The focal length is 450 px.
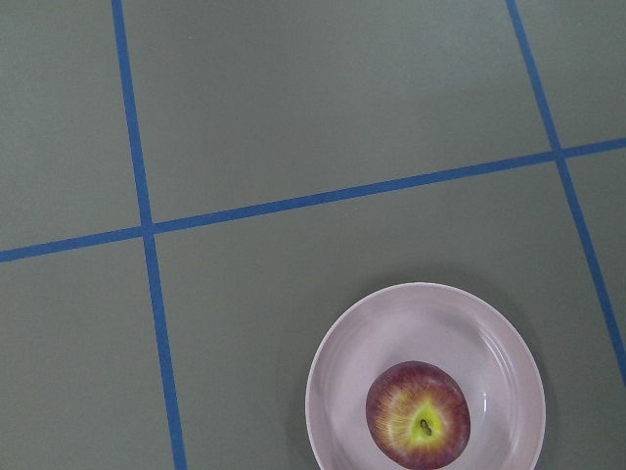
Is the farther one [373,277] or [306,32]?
[306,32]

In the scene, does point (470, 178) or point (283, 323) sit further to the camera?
point (470, 178)

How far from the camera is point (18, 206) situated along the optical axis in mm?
417

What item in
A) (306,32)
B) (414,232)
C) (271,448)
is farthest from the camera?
(306,32)

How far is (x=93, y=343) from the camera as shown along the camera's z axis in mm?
398

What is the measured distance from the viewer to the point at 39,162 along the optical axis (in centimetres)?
42.5

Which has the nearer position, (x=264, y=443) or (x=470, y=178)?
(x=264, y=443)

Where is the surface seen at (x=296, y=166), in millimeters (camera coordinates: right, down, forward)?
(-16, -67, 436)

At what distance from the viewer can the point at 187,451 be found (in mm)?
386

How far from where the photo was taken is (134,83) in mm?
444

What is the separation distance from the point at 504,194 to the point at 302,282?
0.213 meters

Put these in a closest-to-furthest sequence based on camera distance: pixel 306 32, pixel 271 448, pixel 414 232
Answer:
pixel 271 448 < pixel 414 232 < pixel 306 32

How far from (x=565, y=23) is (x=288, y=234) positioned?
0.370m

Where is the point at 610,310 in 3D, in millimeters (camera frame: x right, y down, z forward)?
(279, 69, 424)

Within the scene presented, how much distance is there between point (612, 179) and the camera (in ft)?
1.469

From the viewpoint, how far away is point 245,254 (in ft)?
1.373

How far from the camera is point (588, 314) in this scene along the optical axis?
42.2 cm

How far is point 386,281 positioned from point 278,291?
100mm

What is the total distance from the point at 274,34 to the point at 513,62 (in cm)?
24.6

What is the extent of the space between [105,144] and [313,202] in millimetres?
205

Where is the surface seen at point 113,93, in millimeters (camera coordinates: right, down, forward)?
(-193, -139, 441)

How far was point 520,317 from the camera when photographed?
0.419 metres

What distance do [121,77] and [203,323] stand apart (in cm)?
25.3
